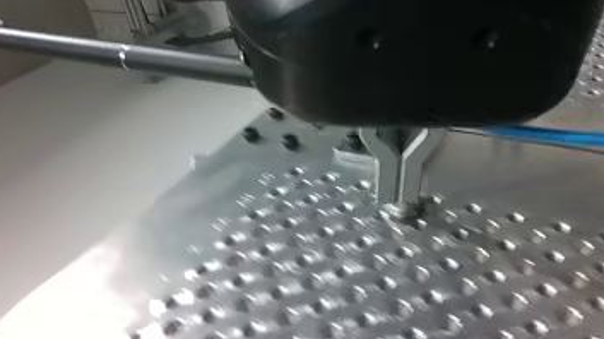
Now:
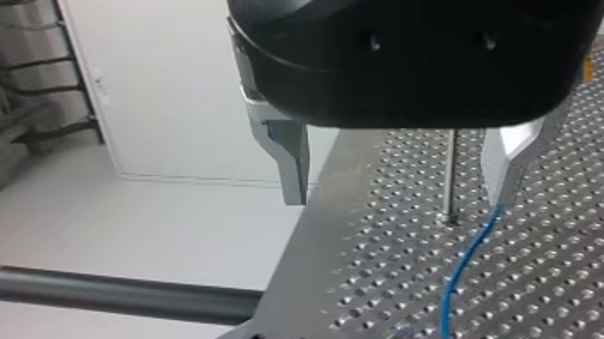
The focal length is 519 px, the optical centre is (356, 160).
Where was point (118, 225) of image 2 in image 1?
[246, 118]
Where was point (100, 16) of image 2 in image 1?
out of view
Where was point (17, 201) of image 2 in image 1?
[167, 93]
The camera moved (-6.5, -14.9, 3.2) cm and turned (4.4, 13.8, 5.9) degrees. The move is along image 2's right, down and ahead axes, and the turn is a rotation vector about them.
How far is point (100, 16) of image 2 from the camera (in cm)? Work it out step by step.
Same point in image 1: out of view, so can't triangulate
Depth by eye ≈ 151.6 cm
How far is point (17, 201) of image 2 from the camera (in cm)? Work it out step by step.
Same point in image 1: (167, 93)
Lens distortion: small
Corrected for the turn = (167, 93) rotated by (-4.4, -13.8, -5.9) degrees = (5, 156)
Disparity in y = 156 - 201 = -45 px
Pixels from centre = 156 - 160 = -4 px
Depth = (focal length · move down - pixels from centre · move ahead) / disparity = (519 · (-14.9) - (-4) · 3.2) / (-45) = (-7733.1 - (-12.8)) / (-45) = -7720.3 / (-45) = 171.6 cm
